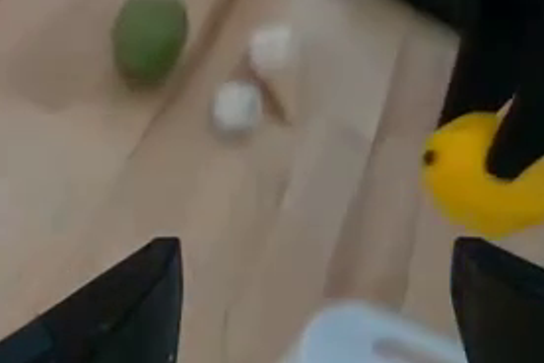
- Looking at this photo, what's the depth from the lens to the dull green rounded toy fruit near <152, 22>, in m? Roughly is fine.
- 0.38 m, roughly.
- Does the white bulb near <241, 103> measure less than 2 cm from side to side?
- Nope.
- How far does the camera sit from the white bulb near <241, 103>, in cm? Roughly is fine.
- Looks like 39 cm.
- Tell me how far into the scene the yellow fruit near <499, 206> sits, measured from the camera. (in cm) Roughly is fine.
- It's about 25 cm away.
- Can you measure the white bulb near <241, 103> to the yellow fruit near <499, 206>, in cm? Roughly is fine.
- About 19 cm, straight-line.
